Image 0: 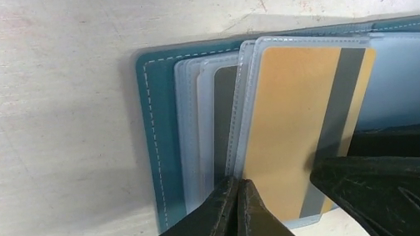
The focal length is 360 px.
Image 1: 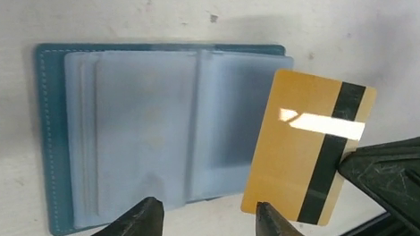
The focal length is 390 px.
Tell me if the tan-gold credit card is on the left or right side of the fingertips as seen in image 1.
right

